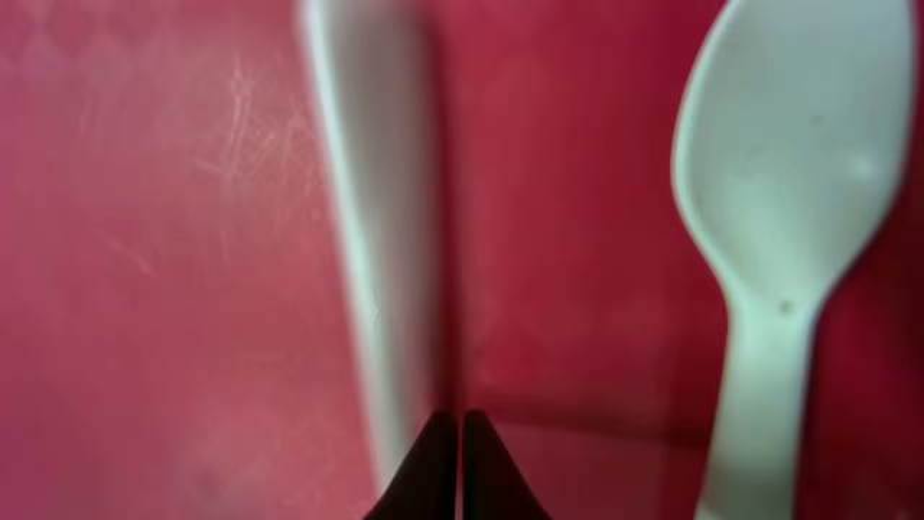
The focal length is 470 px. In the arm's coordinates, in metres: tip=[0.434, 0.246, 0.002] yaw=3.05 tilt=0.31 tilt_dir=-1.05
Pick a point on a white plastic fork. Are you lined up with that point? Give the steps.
White plastic fork: pixel (377, 217)
Spot straight below the gripper: (461, 418)
Offset right in the image ≈ -0.016 m
Offset up in the image ≈ 0.043 m
Image right, in the arm's axes = (cos(yaw), sin(yaw)) = (cos(3.05), sin(3.05)) = (-0.996, 0.091)
Image up, in the arm's axes = (-sin(yaw), cos(yaw)) = (-0.091, -0.996)
Move = offset right × image right + offset up × image up = -0.016 × (-0.996, 0.091) + 0.043 × (-0.091, -0.996) = (0.012, -0.044) m
New position = tip + move = (0.434, 0.246) + (0.012, -0.044) = (0.446, 0.202) m
Length of the move = √(0.012² + (-0.044)²) = 0.046 m
Lined up (within 0.02 m)? 0.046 ≥ 0.02, so no
